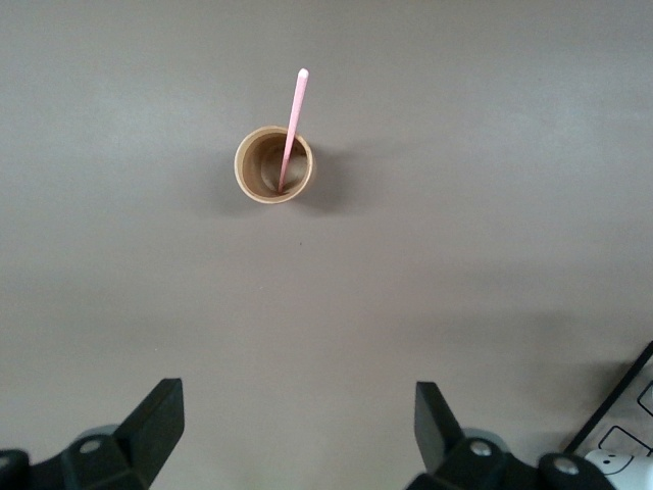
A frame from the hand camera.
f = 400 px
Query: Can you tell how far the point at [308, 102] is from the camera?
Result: Looks like 519 millimetres.
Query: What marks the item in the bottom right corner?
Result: Black line drawings on white
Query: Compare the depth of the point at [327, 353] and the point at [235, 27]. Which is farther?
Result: The point at [327, 353] lies farther out.
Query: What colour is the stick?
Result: The stick is pink.
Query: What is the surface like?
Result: It is a plain, smooth grey surface with a slight sheen.
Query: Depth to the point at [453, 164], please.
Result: 530 millimetres.
